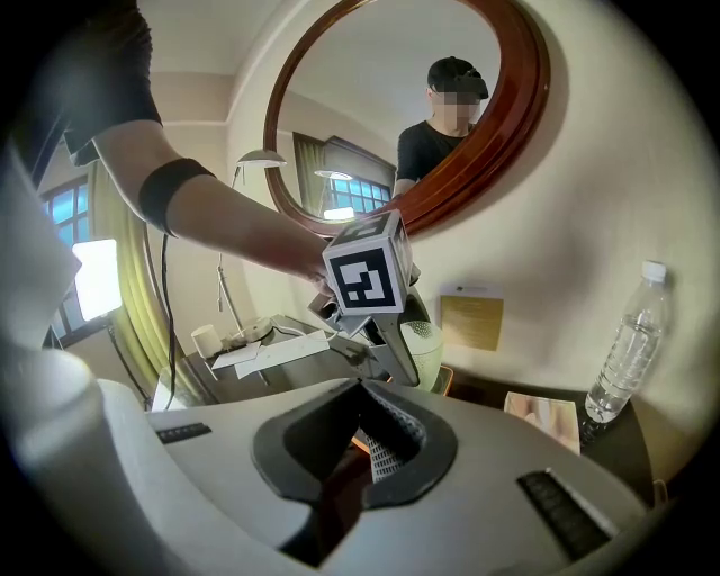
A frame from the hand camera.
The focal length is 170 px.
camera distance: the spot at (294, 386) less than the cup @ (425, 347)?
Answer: No
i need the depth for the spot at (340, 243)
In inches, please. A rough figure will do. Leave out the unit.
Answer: 6
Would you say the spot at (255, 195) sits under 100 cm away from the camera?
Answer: Yes
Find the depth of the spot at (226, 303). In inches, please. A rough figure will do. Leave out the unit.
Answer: 40
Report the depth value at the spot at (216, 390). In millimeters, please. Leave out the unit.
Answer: 296
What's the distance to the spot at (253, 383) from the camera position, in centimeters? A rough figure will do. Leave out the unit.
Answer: 33
